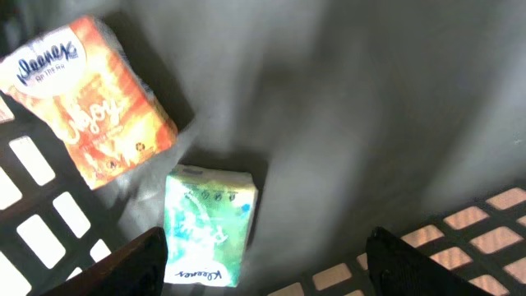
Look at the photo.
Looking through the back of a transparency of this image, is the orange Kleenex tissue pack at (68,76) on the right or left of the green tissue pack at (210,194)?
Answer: right
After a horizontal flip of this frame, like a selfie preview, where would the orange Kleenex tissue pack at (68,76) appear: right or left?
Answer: right
